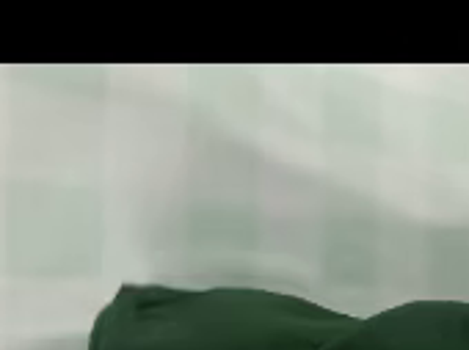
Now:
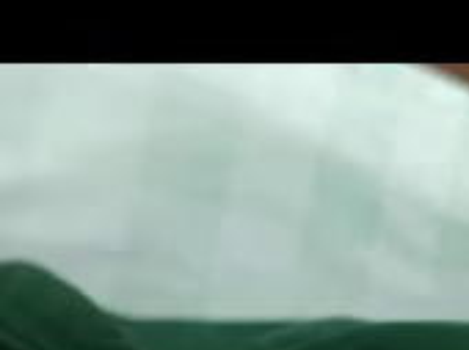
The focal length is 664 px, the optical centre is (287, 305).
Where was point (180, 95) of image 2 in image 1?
out of view
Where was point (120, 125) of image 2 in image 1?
out of view
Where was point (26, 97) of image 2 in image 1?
out of view
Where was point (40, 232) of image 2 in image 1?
out of view
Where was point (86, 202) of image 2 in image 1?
out of view
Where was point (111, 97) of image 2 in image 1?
out of view
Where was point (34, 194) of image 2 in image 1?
out of view
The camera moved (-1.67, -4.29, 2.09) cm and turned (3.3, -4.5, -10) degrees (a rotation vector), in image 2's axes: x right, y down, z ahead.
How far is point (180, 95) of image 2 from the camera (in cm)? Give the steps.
Match in image 1: out of view, so can't triangulate
Estimated depth ~ 26.7 cm
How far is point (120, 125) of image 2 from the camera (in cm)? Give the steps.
Match in image 1: out of view, so can't triangulate
Estimated depth ~ 25.7 cm
